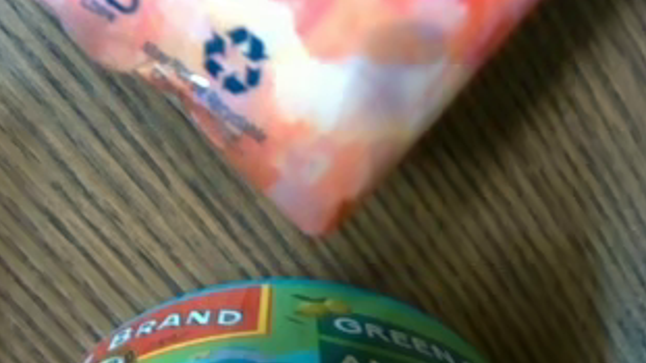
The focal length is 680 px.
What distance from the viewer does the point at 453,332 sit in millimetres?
88

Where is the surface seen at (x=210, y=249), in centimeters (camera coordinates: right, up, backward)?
(-1.4, -0.9, -8.4)

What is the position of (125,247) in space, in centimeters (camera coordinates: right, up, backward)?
(-2.5, -0.8, -8.4)

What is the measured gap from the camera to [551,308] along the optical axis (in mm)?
89

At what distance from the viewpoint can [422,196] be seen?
0.276 ft

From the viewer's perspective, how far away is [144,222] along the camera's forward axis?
0.083 m

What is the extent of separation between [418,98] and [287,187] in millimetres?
13

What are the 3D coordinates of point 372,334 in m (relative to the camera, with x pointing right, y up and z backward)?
(0.006, -0.017, -0.075)

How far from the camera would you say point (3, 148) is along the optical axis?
80 mm

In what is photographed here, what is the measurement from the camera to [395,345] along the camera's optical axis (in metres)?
0.074

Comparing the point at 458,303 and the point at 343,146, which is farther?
the point at 458,303

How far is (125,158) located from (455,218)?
41 mm

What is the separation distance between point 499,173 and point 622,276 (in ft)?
0.073

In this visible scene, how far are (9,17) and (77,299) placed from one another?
0.115 feet

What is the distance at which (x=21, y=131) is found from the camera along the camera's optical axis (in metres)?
0.080

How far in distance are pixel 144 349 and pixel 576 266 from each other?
0.181 feet

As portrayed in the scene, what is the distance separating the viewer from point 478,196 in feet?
0.277

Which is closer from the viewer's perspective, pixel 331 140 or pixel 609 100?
pixel 331 140

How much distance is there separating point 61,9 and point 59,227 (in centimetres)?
4.1

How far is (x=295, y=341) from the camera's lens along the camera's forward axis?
7.1 cm

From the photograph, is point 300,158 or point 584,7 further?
point 584,7
